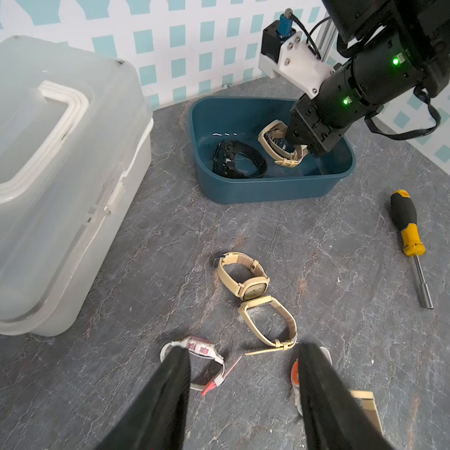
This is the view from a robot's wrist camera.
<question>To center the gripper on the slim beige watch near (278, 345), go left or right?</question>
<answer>Right</answer>
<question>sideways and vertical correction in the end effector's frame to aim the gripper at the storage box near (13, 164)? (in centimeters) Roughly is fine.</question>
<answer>Left 18 centimeters, then up 3 centimeters</answer>
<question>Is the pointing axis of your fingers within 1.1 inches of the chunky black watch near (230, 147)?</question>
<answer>Yes</answer>
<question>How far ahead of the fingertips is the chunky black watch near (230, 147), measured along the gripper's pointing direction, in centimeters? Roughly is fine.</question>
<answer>Around 31 centimeters</answer>
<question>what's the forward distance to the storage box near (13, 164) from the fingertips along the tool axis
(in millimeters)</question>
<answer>Around 132 millimeters</answer>
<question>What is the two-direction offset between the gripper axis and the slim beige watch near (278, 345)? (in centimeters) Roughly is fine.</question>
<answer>Right 4 centimeters, then down 15 centimeters</answer>
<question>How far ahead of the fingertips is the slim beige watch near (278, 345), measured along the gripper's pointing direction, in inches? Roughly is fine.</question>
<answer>Around 5 inches</answer>
